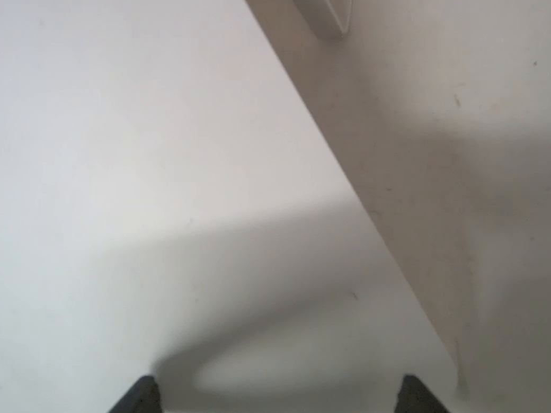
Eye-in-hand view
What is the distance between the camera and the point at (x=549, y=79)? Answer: 4.7 in from the camera.
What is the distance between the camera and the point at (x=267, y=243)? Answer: 3.4 in from the camera.
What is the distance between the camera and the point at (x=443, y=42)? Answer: 5.2 in from the camera.
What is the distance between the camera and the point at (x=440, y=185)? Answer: 5.1 in from the camera.
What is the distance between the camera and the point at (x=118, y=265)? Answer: 3.4 in from the camera.
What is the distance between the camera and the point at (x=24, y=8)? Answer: 2.7 in from the camera.
